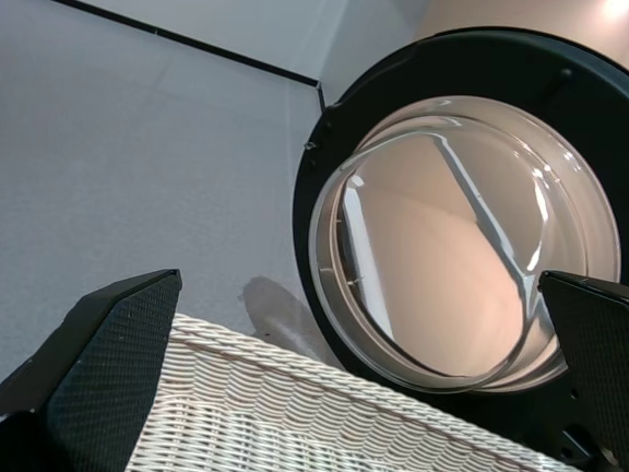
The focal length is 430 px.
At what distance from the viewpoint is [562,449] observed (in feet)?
1.235

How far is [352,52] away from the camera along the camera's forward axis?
1.398 meters

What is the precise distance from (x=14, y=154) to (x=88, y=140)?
0.151 meters

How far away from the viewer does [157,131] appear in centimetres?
105.8

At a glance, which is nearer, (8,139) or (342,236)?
(342,236)

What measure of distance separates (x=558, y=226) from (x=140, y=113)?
40.56 inches

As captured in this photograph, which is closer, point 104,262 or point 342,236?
point 342,236

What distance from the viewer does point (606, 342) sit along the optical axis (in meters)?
0.085

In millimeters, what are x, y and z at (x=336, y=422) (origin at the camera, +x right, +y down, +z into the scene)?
(15, 124, 284)

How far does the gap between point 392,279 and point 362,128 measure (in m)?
0.166

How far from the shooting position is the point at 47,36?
3.938 ft

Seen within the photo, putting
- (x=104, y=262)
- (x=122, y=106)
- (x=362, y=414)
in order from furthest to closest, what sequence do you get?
(x=122, y=106)
(x=104, y=262)
(x=362, y=414)

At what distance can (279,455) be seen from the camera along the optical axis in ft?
0.934

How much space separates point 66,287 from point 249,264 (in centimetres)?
31.8

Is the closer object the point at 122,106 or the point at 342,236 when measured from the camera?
the point at 342,236

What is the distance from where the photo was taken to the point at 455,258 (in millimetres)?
381

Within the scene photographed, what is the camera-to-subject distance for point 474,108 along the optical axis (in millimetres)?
361

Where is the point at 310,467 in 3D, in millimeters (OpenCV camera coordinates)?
(-2, 157, 289)

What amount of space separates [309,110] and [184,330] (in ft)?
4.352

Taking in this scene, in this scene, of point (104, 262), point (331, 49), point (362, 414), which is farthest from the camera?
point (331, 49)

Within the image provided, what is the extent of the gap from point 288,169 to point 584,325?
3.580 feet

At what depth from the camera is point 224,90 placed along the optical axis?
1.372m

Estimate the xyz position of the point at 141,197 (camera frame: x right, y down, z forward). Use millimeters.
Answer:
(-348, -78, 872)
